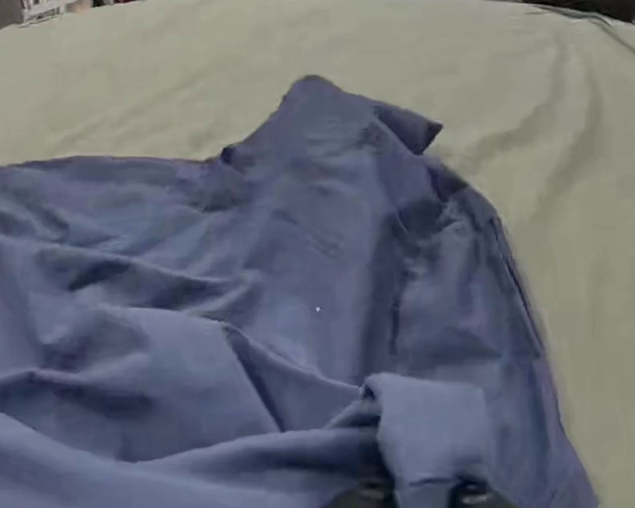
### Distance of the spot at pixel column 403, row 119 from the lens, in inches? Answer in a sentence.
The spot at pixel column 403, row 119 sits 12.5 inches from the camera.

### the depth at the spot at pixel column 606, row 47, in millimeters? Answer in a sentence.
The spot at pixel column 606, row 47 is at a depth of 556 millimeters.

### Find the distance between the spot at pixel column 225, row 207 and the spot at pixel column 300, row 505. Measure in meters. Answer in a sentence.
In the real scene, the spot at pixel column 225, row 207 and the spot at pixel column 300, row 505 are separated by 0.198 meters, point to point.

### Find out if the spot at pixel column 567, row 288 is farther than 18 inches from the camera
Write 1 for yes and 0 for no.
0

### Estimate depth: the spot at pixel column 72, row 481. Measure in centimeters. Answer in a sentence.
The camera is separated from the spot at pixel column 72, row 481 by 13.4 centimeters.

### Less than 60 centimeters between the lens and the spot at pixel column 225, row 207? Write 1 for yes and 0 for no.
1

